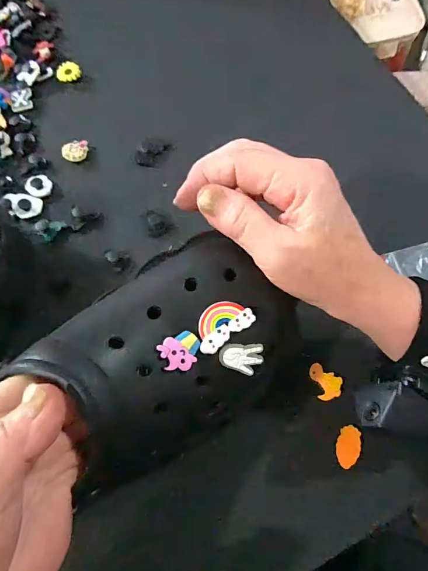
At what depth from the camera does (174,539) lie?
21.9 centimetres

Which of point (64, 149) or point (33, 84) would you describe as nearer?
point (64, 149)

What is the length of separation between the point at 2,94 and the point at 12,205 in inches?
5.74

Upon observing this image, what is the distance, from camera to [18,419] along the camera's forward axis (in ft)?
0.476

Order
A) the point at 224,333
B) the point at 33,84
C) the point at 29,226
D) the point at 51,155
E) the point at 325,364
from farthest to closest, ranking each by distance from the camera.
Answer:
the point at 33,84
the point at 51,155
the point at 29,226
the point at 325,364
the point at 224,333

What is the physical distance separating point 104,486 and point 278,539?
0.128 m

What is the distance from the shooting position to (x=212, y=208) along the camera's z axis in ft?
0.654

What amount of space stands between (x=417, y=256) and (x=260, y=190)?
0.200 m

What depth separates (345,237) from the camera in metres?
0.184

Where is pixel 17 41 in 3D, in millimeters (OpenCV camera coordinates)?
(-208, -258, 483)

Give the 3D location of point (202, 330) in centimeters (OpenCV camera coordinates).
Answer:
(-0.5, 2.8, 20.4)

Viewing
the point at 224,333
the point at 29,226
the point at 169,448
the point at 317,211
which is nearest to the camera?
the point at 317,211

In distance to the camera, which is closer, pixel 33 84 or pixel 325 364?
pixel 325 364

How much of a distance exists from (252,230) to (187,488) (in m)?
0.181

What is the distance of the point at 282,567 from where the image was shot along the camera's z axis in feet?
0.709

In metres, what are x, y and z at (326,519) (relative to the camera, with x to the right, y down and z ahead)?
(0.083, 0.174, 0.229)

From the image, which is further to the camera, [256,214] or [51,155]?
[51,155]

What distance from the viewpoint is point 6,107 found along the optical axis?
0.447m

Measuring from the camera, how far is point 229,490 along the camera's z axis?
0.789 ft

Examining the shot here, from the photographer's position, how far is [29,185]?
1.307 feet

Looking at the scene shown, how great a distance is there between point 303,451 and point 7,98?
1.538ft

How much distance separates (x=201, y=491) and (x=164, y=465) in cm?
3.4

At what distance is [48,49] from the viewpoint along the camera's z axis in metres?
0.481
